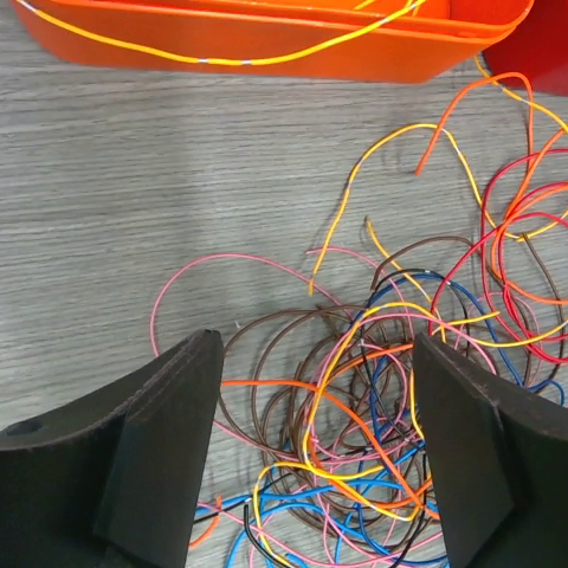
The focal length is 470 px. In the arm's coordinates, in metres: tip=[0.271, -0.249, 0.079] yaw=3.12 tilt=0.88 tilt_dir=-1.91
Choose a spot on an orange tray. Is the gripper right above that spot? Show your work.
Orange tray: pixel (394, 56)
Spot straight below the gripper: (267, 319)
Gap right in the image ≈ 0.043 m
Gap up in the image ≈ 0.108 m
Image right, in the arm's axes = (cos(yaw), sin(yaw)) = (cos(3.12), sin(3.12)) = (-1.000, 0.022)
Image up, in the arm's axes = (-sin(yaw), cos(yaw)) = (-0.022, -1.000)
Move = gap right × image right + gap up × image up = 0.043 × (-1.000, 0.022) + 0.108 × (-0.022, -1.000) = (-0.045, -0.107) m
Goal = tip + move = (0.271, -0.249) + (-0.045, -0.107) = (0.226, -0.356) m
Length of the move = √((-0.045)² + (-0.107)²) = 0.116 m
Lined up (within 0.02 m)? 0.116 ≥ 0.02, so no
